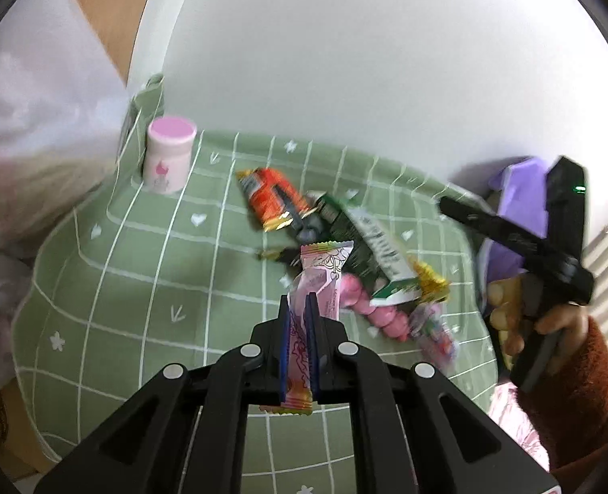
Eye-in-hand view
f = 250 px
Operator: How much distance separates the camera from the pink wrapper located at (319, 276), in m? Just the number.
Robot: 0.139
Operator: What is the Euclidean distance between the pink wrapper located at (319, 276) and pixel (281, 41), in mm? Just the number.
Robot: 268
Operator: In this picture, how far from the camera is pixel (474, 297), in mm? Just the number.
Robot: 406
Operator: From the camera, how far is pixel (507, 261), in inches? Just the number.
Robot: 16.5
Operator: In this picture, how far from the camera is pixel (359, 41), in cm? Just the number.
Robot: 21.4
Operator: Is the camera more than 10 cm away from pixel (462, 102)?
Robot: Yes
